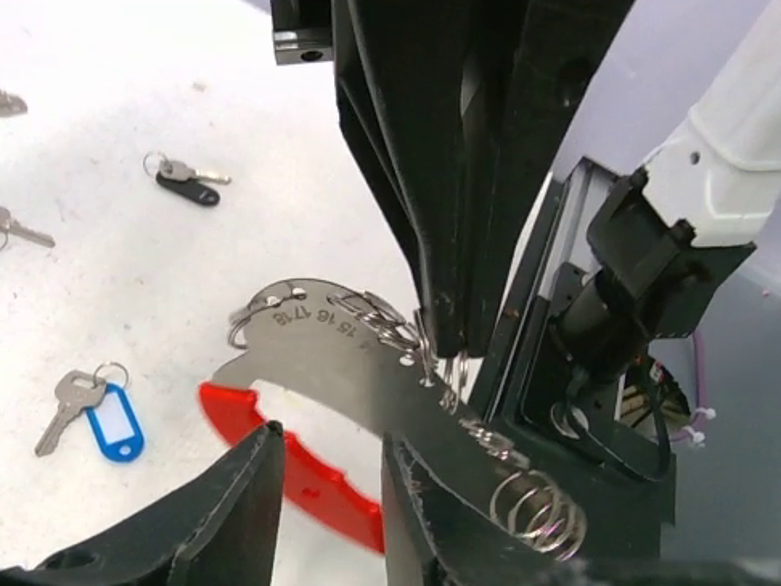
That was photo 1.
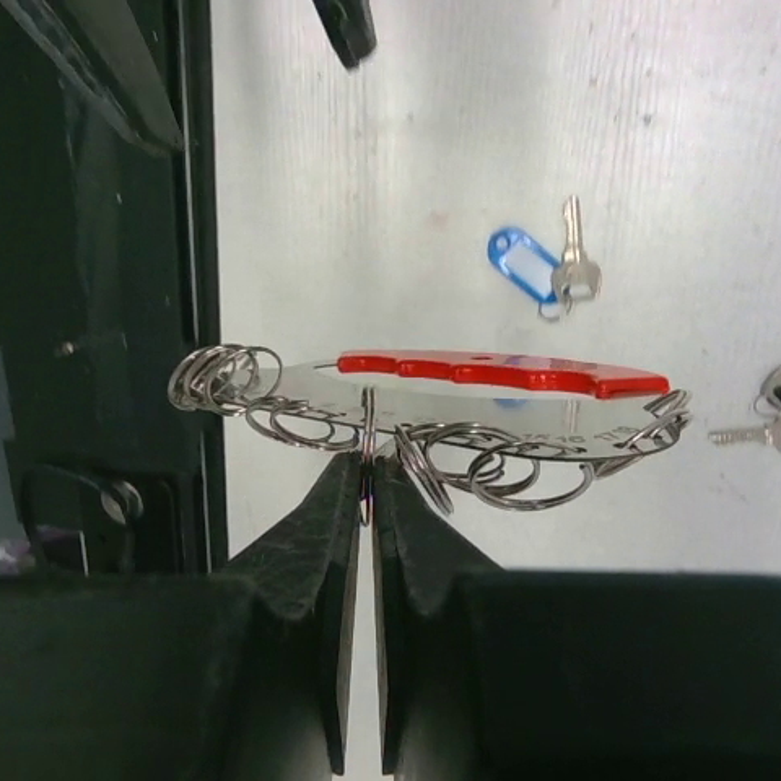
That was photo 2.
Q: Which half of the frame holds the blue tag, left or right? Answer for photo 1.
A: Left.
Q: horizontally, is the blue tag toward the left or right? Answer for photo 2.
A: Right.
